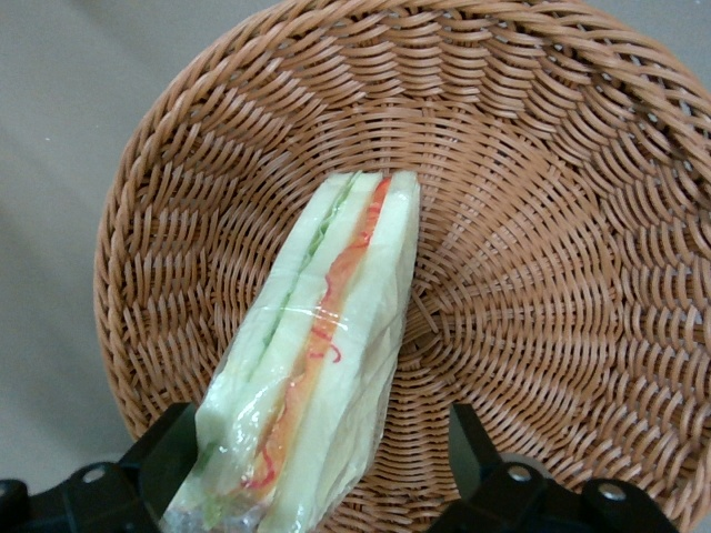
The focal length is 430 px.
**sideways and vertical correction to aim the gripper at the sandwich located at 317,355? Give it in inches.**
0.1 inches left, then 1.0 inches up

